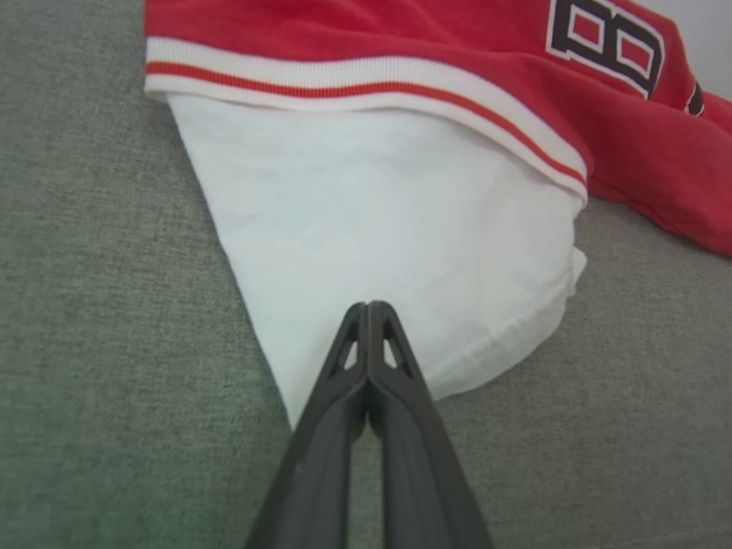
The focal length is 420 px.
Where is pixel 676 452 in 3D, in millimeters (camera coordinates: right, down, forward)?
(110, 63, 145)

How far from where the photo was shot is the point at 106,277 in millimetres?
97

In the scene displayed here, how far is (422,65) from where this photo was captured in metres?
0.126

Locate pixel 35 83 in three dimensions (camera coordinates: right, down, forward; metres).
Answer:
(-0.095, -0.055, 0.114)

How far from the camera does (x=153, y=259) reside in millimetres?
103

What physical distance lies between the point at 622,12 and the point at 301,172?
149mm

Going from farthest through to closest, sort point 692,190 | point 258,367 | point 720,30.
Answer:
1. point 720,30
2. point 692,190
3. point 258,367

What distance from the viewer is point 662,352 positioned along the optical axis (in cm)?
15.6

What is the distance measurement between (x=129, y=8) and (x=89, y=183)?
8.0 cm

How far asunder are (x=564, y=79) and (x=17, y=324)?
0.172 meters

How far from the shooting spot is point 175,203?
11.1 centimetres

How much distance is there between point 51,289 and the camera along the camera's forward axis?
0.092 meters

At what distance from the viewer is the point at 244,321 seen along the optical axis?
107mm

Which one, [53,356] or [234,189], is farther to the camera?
[234,189]

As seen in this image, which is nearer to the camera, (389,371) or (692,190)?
(389,371)

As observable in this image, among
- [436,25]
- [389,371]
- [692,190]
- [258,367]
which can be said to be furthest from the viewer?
[692,190]

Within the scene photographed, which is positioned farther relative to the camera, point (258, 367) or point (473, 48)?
point (473, 48)

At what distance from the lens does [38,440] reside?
0.084m

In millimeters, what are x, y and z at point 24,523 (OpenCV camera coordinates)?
(-70, 52, 81)

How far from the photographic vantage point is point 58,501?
3.30 inches

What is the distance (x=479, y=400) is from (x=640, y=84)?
147 millimetres

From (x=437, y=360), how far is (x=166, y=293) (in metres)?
0.070

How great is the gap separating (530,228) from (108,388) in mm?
123
